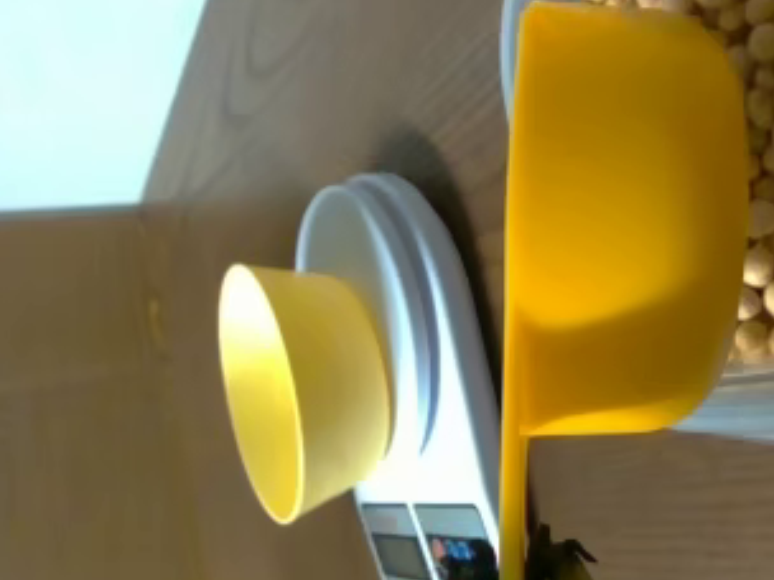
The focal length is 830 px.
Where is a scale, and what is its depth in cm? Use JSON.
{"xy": [378, 240], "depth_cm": 35.4}
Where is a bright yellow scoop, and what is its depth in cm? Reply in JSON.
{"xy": [627, 202], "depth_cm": 9.9}
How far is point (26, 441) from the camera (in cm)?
101.2
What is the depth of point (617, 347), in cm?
10.0
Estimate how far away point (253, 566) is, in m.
0.824
